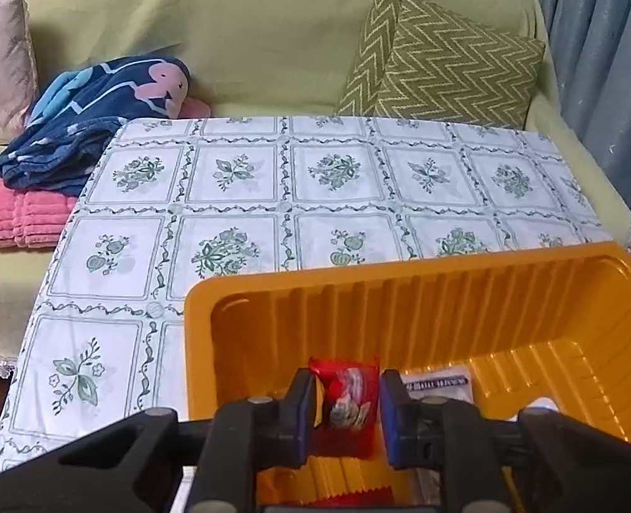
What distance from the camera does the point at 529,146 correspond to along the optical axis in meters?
0.475

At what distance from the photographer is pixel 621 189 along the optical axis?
0.888 meters

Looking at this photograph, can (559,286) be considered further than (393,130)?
No

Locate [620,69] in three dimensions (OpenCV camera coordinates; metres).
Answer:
(0.643, -0.408, 0.785)

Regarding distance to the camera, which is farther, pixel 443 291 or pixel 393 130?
pixel 393 130

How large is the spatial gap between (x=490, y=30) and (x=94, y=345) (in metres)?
1.000

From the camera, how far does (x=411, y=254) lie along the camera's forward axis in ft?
1.093

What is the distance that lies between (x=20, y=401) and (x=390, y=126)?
1.357 ft

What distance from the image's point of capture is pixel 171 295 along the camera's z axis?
0.296 meters

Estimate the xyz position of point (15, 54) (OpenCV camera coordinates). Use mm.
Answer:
(-730, -484, 875)

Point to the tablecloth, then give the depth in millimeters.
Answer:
(250, 195), 375 millimeters

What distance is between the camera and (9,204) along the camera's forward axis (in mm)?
741

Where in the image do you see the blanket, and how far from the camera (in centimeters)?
(69, 133), 71.7 centimeters

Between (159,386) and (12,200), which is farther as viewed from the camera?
(12,200)

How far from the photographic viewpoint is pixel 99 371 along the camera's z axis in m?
0.249

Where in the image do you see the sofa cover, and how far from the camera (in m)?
(269, 26), 0.989 m

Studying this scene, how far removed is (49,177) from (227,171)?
1.726ft

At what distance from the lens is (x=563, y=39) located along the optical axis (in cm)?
97.9

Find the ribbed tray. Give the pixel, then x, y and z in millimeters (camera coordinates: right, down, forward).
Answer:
(489, 296), at (98, 22, 251)

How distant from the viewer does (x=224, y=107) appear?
1.096 m

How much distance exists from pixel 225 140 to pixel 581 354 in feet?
1.169
